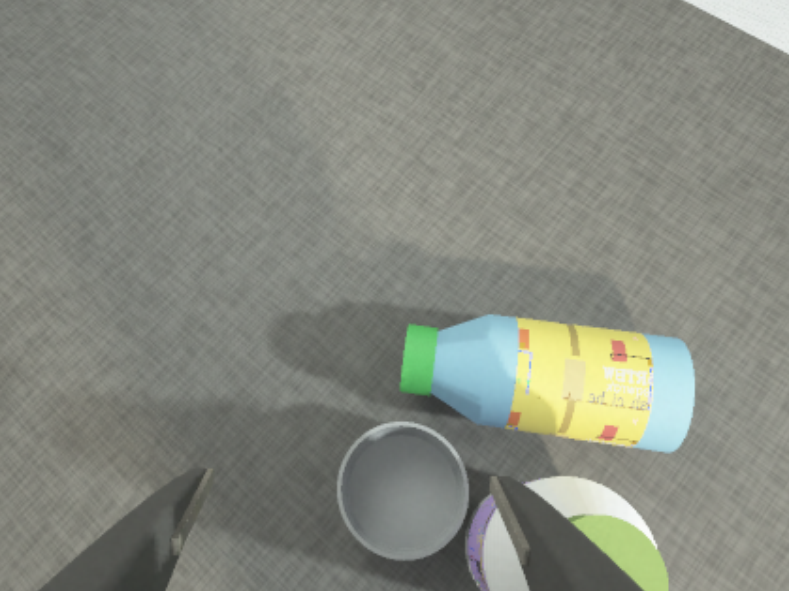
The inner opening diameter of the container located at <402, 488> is 51 mm.
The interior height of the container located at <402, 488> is 23 mm.
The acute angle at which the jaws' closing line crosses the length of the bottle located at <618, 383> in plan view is 8°.
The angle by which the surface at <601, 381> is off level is 9°.
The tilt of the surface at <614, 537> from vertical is 90°.
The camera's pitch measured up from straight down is 19°.
